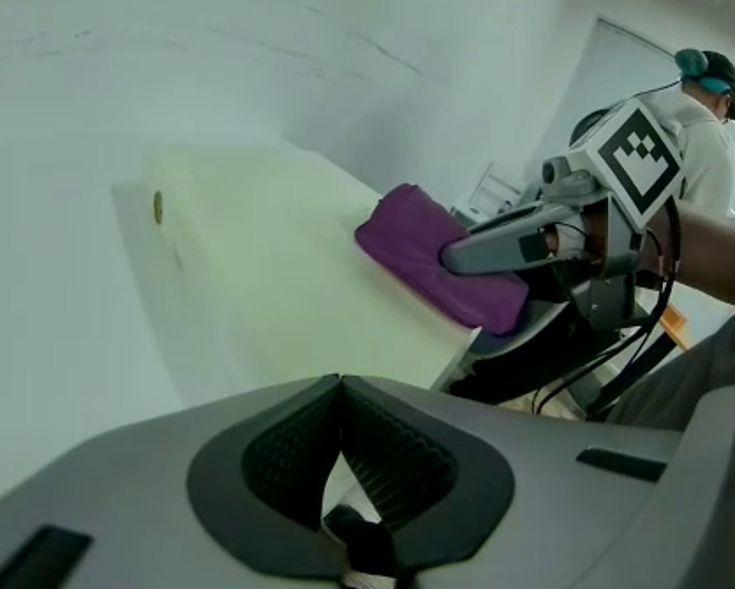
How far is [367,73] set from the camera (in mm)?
634

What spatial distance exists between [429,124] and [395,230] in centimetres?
114.2

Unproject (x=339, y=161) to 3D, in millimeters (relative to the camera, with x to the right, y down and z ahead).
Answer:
(-90, -446, 817)

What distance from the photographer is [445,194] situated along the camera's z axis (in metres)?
1.813

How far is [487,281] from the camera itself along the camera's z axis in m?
0.211

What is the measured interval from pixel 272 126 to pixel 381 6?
0.480 m

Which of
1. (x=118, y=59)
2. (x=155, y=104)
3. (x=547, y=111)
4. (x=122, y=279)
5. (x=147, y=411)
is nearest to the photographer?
(x=147, y=411)

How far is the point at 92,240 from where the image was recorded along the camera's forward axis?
0.587 ft

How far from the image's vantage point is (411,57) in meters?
0.703

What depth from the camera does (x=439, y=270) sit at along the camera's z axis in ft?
0.714

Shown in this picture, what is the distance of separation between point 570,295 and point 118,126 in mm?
691

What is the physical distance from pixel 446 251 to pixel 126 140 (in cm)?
53.3

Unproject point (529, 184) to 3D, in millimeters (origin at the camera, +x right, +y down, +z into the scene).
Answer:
(1540, -976, 2181)

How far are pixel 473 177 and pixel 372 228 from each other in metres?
2.233

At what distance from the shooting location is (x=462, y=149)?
151.9cm

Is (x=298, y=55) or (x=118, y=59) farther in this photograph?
(x=298, y=55)

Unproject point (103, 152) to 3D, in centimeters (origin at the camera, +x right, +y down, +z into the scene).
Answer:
(-40.3, -20.5, 25.4)

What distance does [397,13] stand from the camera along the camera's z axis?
0.532m

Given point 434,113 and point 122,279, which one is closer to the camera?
point 122,279

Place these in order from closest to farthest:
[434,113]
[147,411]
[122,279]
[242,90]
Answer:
[147,411] → [122,279] → [242,90] → [434,113]

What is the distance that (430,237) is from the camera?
0.705 feet

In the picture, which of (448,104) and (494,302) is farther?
(448,104)

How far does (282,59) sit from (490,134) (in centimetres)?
187.2
